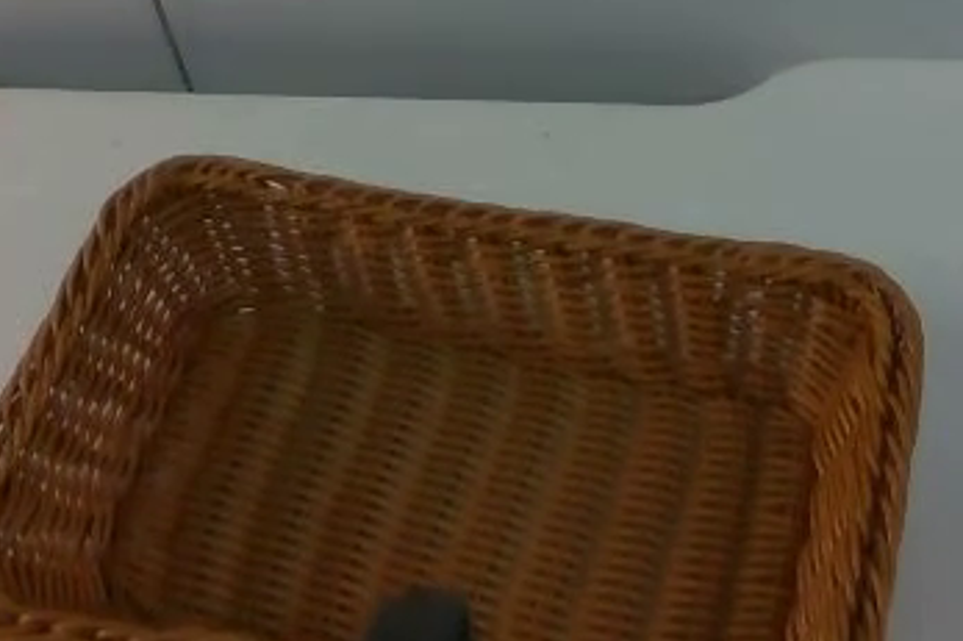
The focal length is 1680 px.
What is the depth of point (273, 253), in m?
0.64
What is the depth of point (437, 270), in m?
0.62
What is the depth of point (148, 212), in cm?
62.9
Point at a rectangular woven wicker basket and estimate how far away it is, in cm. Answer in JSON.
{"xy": [301, 398], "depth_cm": 62.8}
